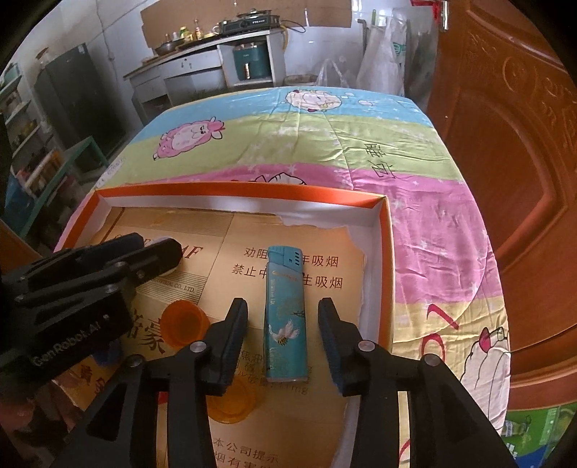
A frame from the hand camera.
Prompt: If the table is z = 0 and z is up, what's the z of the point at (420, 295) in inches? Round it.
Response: 0in

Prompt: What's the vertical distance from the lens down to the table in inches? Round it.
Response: 5in

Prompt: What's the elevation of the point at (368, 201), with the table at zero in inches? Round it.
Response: 1in

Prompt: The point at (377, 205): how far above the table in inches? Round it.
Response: 1in

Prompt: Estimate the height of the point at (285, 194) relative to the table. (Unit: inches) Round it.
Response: 1in

